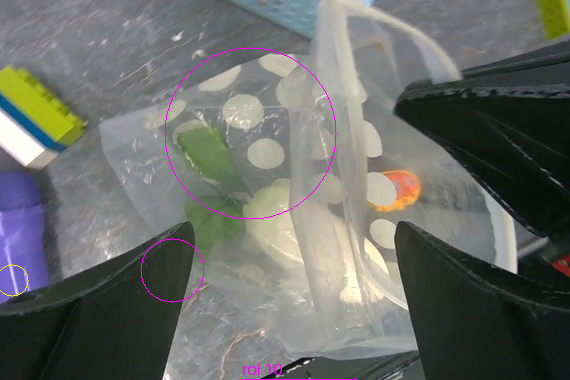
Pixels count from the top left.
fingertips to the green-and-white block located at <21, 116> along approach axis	13.6 centimetres
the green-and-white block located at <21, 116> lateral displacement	left: 21.5 centimetres
